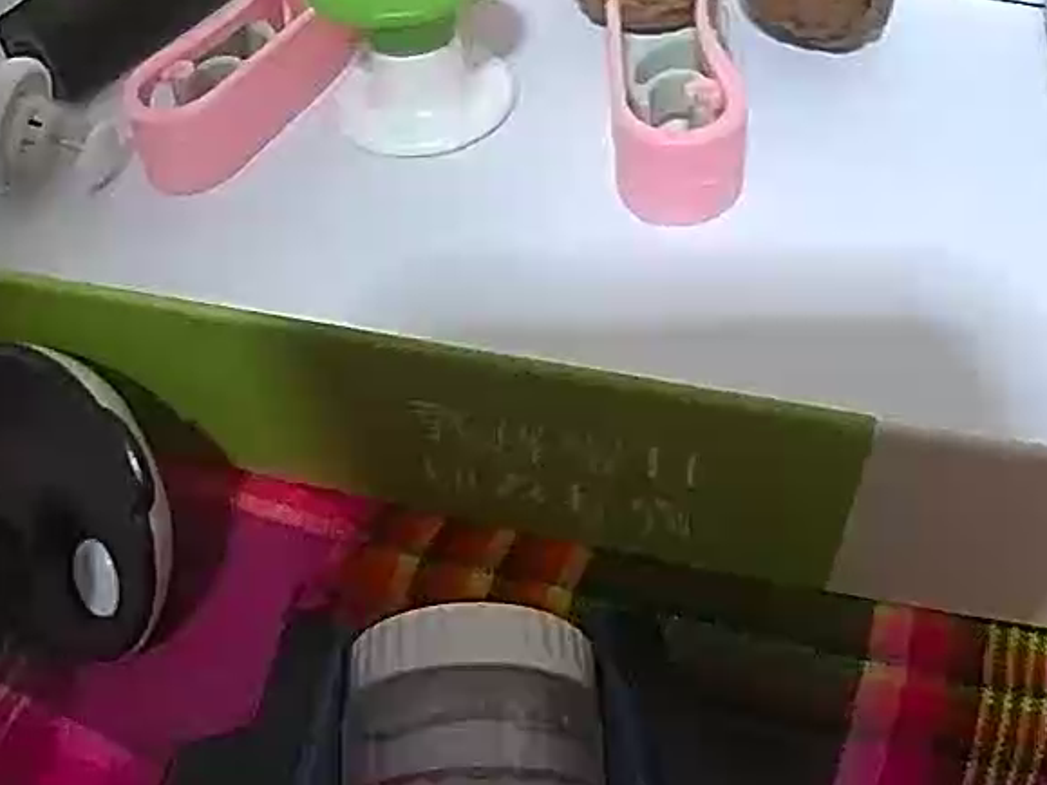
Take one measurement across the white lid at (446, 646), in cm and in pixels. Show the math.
Physical size ≈ 2.4 cm
Edges: (351, 647), (591, 646)
Size in pixels = √((591 - 351)² + (647 - 646)²) = 240 px
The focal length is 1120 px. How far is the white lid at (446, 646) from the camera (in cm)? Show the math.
Distance from the camera = focal length · physical size / size in pixels = 1120 · 2.4 / 240 = 11.2 cm
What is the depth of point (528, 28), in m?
0.215
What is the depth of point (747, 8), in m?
0.209
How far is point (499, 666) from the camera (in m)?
0.106
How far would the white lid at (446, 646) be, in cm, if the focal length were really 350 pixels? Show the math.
Distance from the camera = focal length · physical size / size in pixels = 350 · 2.4 / 240 = 3.5 cm
